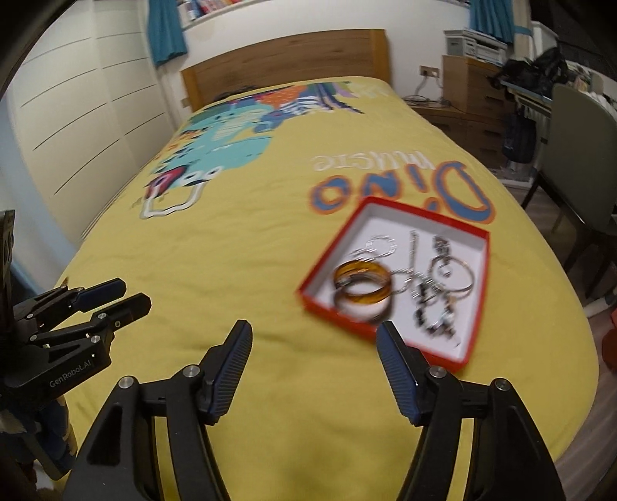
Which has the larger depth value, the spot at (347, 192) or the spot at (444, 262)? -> the spot at (347, 192)
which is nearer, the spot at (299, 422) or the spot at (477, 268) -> the spot at (299, 422)
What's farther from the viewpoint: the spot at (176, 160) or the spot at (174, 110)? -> the spot at (174, 110)
